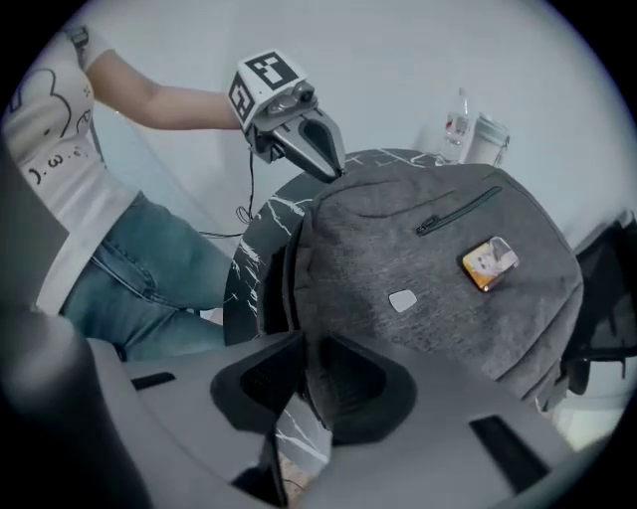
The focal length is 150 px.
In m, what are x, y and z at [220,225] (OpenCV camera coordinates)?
(-0.772, -0.250, 1.055)

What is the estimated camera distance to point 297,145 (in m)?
0.156

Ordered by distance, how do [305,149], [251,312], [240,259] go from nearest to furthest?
[305,149]
[251,312]
[240,259]

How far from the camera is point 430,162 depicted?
0.337m

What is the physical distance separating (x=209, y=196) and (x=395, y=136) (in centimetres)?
112.7

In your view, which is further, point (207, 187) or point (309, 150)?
point (207, 187)

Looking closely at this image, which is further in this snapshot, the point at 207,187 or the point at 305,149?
the point at 207,187

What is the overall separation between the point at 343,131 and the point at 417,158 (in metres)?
0.267

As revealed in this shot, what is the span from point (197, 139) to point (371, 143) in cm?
91.6

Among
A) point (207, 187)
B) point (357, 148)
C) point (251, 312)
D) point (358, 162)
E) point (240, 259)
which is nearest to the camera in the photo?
point (251, 312)

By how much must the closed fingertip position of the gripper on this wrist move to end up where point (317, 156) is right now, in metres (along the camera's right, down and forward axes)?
(0.006, -0.176, 0.057)

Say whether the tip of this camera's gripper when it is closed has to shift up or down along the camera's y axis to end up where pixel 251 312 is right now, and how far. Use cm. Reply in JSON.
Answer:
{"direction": "down", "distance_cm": 3.7}

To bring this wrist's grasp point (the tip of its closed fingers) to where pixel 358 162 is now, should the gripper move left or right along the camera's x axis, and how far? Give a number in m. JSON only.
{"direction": "right", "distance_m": 0.125}

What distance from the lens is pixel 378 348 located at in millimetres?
76

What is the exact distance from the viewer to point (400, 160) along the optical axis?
36.0 cm

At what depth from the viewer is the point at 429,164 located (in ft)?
1.090

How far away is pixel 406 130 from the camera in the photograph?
390 mm

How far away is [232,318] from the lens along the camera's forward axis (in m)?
0.222

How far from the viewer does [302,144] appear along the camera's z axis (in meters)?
0.156

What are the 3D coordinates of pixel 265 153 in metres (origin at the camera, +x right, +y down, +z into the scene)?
(-0.082, -0.162, 0.200)

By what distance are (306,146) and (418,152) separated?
17.90 inches

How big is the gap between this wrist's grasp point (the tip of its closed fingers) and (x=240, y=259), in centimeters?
22.7

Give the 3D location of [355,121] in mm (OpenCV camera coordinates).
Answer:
(132, -468, 406)

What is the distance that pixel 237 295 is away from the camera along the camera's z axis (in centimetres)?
24.0

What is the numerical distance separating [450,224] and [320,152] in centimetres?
20.7

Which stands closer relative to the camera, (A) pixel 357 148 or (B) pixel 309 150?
(B) pixel 309 150

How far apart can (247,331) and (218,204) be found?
1051 millimetres
